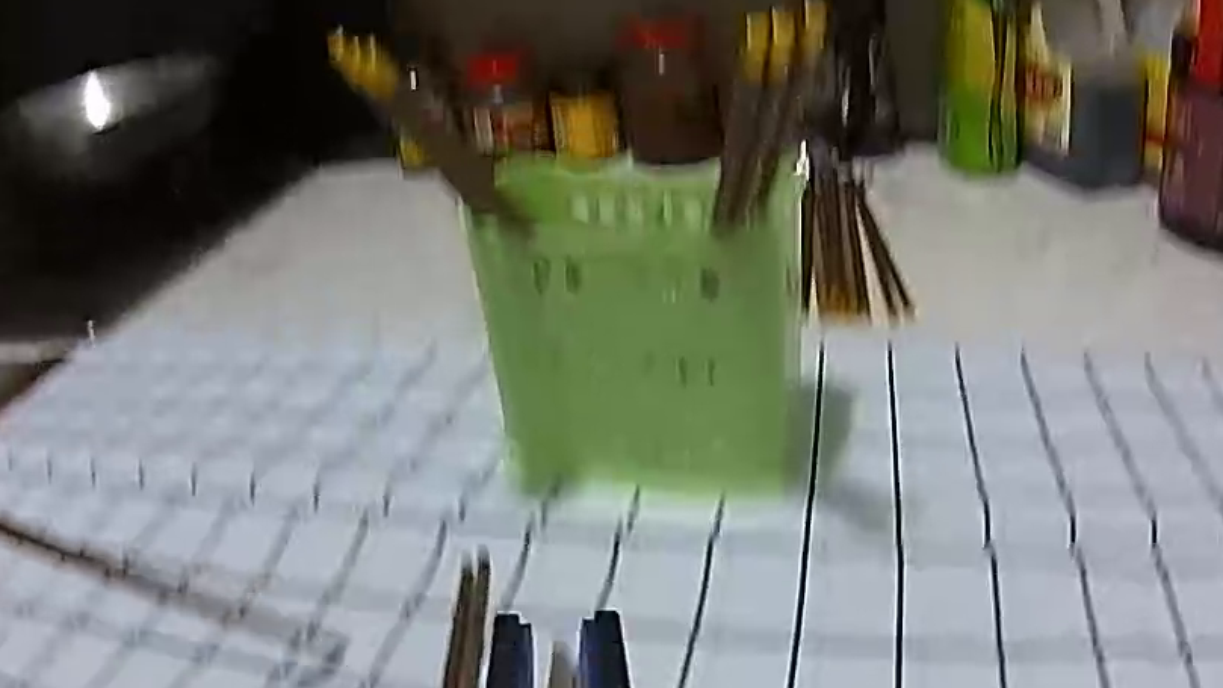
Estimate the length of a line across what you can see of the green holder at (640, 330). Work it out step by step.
Physical size ≈ 14.0 cm
Edges: (485, 327), (802, 324)
Size in pixels = √((802 - 485)² + (327 - 324)²) = 317 px
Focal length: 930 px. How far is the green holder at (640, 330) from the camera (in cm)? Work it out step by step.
Distance = focal length · physical size / size in pixels = 930 · 14.0 / 317 = 41.1 cm
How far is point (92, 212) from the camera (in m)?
0.817
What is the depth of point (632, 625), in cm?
35.9
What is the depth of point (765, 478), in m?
0.408
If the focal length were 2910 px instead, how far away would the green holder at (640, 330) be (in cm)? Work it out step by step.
Distance = focal length · physical size / size in pixels = 2910 · 14.0 / 317 = 128.5 cm
